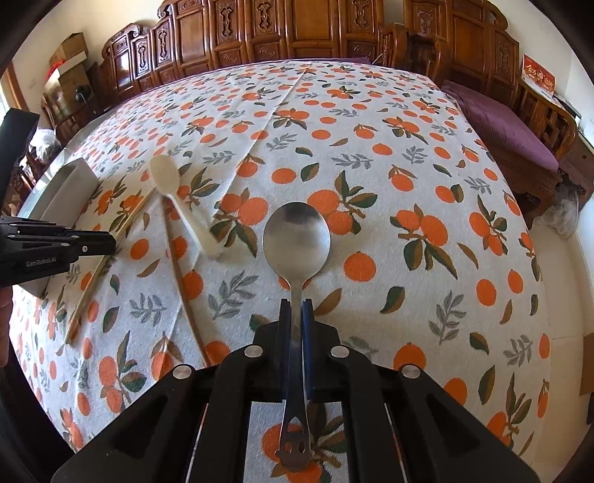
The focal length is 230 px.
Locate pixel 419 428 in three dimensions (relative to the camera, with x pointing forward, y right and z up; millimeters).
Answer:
(40, 33, -47)

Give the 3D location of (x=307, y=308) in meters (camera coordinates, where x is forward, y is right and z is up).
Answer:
(0.111, 0.006, -0.029)

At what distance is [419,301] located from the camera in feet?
0.411

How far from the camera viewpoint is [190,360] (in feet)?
0.387

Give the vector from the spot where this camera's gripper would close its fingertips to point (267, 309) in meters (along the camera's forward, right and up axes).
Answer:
(0.004, -0.018, 0.001)

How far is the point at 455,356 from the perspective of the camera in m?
0.104

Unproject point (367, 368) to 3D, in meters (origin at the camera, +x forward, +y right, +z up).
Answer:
(0.068, 0.024, -0.040)

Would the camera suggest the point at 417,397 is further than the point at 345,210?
No

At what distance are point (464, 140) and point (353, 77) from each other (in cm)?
25.3

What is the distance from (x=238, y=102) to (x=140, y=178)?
192 mm

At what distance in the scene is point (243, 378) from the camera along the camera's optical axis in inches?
2.54

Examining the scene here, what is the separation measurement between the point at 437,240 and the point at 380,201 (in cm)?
5.4

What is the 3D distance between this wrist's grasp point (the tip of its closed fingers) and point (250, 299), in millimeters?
31

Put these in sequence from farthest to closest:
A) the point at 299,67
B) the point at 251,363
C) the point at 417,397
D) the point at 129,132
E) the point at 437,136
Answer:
the point at 299,67 > the point at 129,132 > the point at 437,136 > the point at 251,363 > the point at 417,397

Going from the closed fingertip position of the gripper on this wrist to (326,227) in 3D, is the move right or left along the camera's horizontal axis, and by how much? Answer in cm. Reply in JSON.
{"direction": "right", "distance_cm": 1.8}

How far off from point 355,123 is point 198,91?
38.1cm

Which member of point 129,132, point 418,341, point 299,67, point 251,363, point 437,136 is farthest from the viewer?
point 299,67

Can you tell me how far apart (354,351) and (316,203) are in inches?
4.70

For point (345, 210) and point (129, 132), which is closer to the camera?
point (345, 210)

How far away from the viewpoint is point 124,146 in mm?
294

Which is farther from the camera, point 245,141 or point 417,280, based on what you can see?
point 245,141

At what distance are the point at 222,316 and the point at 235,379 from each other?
7.3 centimetres

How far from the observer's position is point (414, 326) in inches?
4.64

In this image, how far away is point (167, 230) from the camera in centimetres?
17.3

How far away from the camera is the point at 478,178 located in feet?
0.585

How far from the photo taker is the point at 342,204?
0.168m

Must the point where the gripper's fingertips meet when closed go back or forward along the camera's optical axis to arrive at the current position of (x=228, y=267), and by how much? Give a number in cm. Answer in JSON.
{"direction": "forward", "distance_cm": 2.0}
